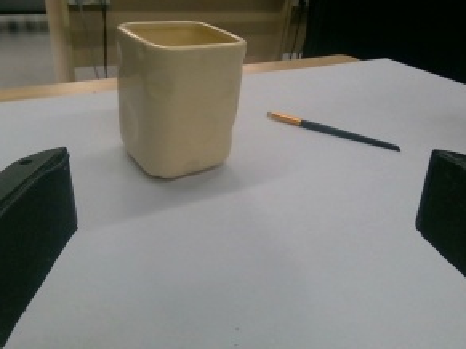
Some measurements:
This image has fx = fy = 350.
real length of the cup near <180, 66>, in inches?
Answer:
Approx. 5.4 in.
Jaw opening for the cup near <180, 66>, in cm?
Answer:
Approx. 9.7 cm.
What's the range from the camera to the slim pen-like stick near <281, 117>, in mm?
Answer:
Approx. 417 mm.
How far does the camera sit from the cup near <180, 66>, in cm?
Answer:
Approx. 23.6 cm.
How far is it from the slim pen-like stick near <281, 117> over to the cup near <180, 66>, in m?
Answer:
Approx. 0.210 m.
